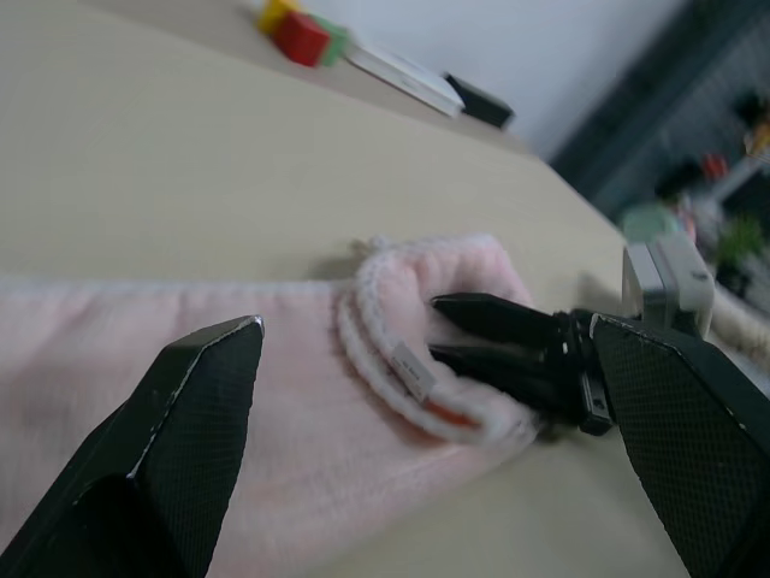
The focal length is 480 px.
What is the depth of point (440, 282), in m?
0.27
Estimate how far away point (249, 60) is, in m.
0.45
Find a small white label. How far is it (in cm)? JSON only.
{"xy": [418, 378], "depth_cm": 20.3}
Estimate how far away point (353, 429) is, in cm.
18.8
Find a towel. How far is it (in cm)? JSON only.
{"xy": [349, 452], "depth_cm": 18.1}
